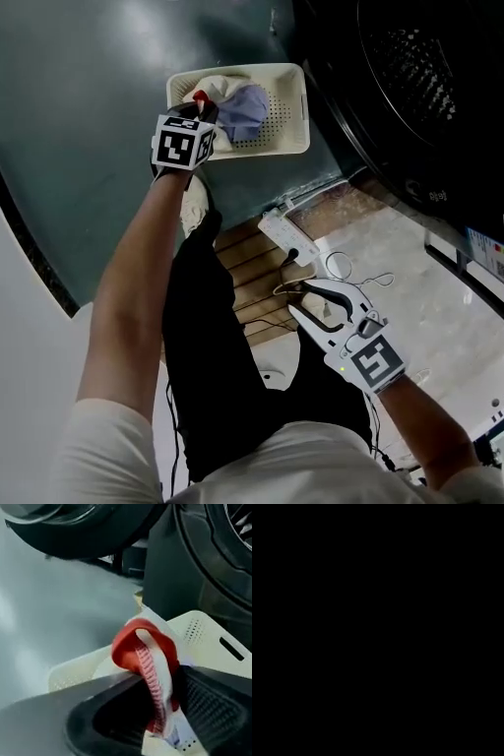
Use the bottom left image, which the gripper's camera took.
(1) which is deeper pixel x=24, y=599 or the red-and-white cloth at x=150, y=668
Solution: pixel x=24, y=599
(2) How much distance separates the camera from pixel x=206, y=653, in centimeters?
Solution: 36.0
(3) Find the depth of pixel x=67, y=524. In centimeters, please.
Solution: 28.2
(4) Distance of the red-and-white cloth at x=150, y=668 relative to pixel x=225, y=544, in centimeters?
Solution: 28.4
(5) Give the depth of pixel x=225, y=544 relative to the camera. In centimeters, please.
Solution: 22.3
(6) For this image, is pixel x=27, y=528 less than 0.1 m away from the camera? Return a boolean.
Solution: False
